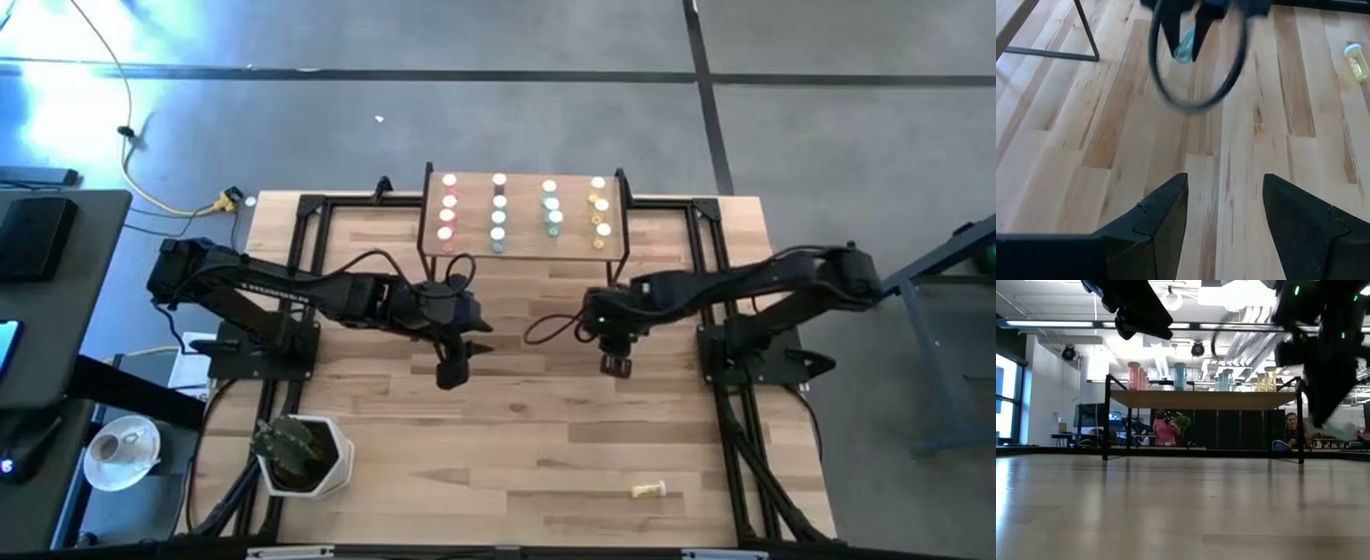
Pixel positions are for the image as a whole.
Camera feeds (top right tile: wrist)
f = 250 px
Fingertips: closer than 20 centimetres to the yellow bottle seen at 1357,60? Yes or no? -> No
